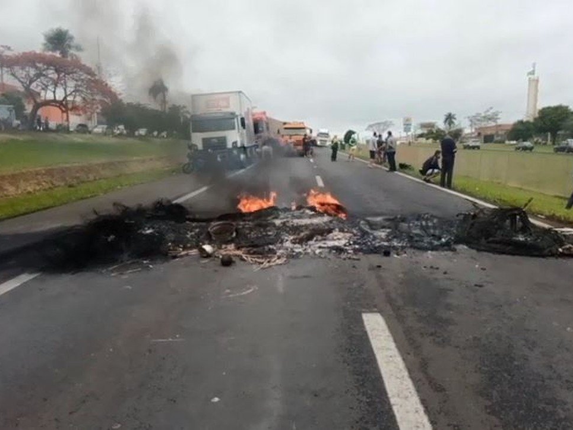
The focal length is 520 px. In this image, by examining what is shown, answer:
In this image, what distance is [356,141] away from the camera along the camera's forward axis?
63567mm

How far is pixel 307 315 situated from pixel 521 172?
1695 centimetres

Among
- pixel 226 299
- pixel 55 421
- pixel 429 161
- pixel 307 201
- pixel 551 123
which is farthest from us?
pixel 551 123

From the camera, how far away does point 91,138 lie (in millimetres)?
32743

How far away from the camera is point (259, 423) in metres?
2.98

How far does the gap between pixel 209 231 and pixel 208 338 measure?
434cm

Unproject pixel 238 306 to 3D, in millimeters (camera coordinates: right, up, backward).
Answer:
(-473, -897, -5156)

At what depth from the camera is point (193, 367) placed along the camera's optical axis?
3734mm

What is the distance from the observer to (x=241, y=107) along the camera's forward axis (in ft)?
94.5

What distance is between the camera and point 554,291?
565 centimetres

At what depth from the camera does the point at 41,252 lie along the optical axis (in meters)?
7.87

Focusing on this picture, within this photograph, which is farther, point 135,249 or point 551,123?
point 551,123

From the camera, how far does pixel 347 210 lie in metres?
11.5

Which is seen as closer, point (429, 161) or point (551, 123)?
point (429, 161)

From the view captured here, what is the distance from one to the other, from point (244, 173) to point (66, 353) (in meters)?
19.8

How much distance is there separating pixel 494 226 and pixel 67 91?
29370mm

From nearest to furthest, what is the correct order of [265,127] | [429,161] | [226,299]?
1. [226,299]
2. [429,161]
3. [265,127]

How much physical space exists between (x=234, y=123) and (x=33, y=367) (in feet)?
80.3

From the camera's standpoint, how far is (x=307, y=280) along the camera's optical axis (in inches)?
241

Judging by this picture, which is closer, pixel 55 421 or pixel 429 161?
pixel 55 421

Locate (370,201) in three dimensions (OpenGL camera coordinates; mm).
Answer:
(2150, 341, -13368)

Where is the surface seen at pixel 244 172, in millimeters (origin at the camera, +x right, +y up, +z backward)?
(-1979, 1993, -24608)

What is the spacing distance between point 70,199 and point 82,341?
38.7ft
